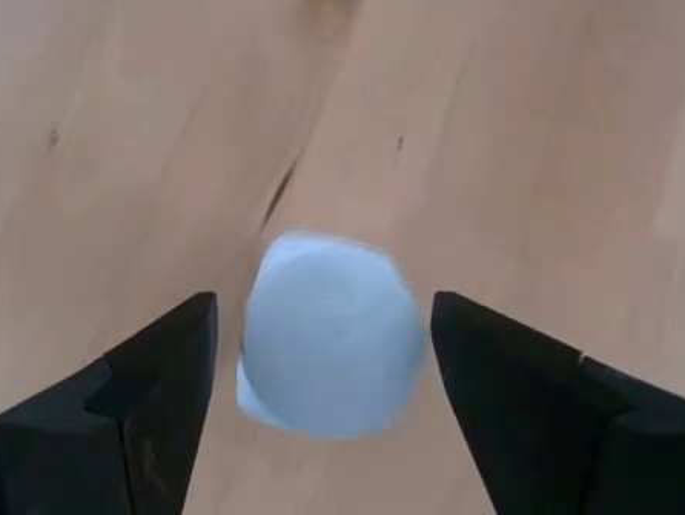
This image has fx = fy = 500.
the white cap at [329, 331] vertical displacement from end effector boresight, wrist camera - Down by 1 millimeter.
